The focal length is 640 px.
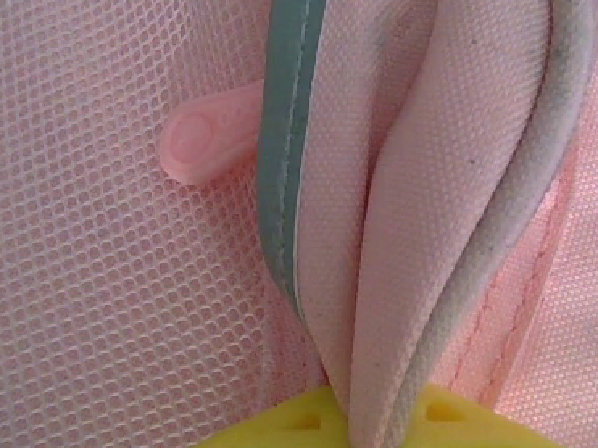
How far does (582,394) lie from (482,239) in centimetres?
3.8

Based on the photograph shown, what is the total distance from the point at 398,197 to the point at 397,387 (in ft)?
0.075

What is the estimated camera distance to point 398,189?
0.260ft

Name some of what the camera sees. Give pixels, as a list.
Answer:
- grey trim strip (289, 41)

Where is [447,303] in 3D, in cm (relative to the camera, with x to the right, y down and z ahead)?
(1.7, 0.9, 7.3)

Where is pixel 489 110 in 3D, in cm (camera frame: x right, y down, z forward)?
(2.4, -1.4, 7.6)

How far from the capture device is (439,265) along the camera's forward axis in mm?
73

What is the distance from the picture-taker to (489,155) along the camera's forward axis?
75 mm

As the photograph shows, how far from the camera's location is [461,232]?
7.4 cm

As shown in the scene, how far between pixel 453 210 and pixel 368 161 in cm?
1.7

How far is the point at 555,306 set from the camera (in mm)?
94

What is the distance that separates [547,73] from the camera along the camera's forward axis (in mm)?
78

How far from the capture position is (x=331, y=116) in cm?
9.0

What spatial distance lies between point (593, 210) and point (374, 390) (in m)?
0.048

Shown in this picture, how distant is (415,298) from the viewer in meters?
0.074
